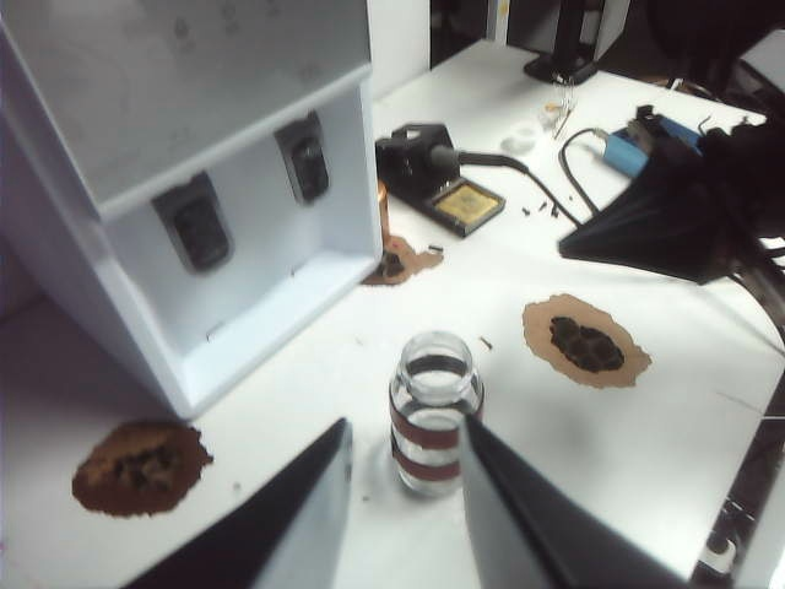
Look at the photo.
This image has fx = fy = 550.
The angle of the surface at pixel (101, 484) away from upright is 90°.
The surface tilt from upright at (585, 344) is 90°.
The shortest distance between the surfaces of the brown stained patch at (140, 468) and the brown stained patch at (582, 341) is 278 mm.
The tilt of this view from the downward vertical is 43°.
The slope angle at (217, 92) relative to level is 87°.
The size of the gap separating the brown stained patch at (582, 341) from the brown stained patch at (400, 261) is 103 mm.
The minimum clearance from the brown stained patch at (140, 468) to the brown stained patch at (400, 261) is 202 mm.
